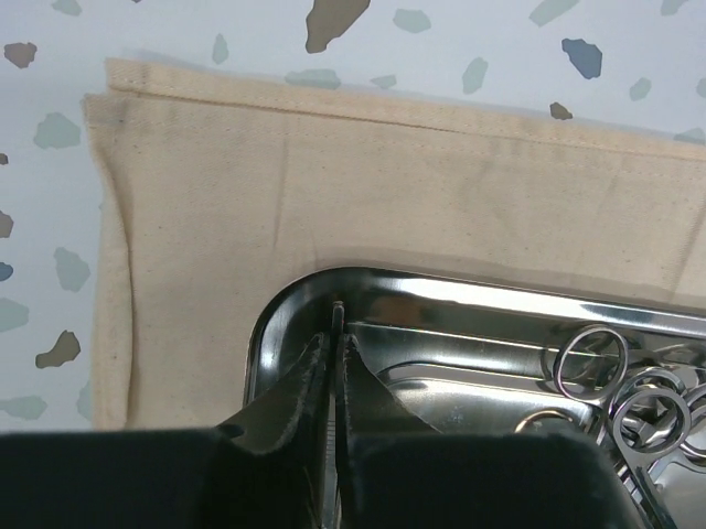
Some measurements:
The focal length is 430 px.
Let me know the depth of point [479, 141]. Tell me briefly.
About 13.8 centimeters.
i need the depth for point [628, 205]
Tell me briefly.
Depth: 14.1 centimeters.
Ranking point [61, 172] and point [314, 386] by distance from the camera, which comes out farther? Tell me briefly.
Point [61, 172] is the farther one.
